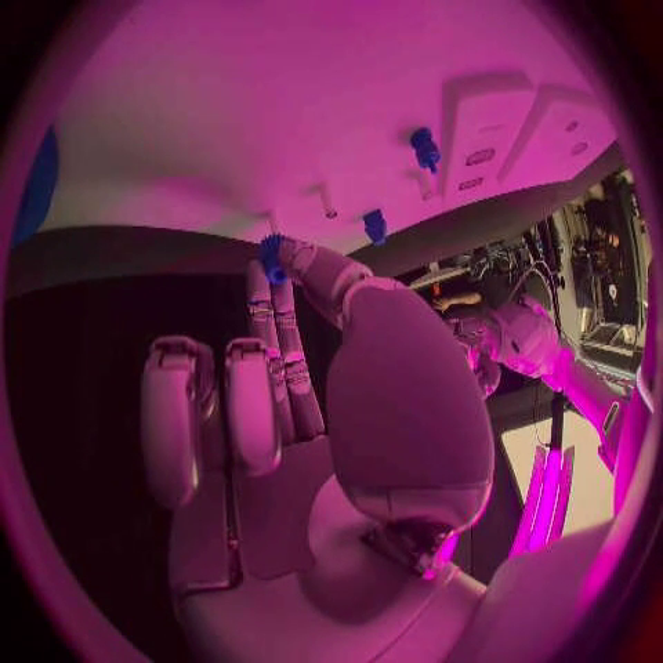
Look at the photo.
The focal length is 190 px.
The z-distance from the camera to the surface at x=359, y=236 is 21.6cm.
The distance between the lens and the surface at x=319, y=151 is 8.4cm.
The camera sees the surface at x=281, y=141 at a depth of 7.2cm.
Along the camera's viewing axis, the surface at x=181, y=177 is 6.4cm out.
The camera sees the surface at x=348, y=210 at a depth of 15.3cm.
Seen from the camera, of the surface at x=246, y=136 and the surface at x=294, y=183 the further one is the surface at x=294, y=183.
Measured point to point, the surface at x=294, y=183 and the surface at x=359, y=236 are 12.9cm apart.
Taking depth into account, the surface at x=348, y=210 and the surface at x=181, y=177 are 13.1cm apart.
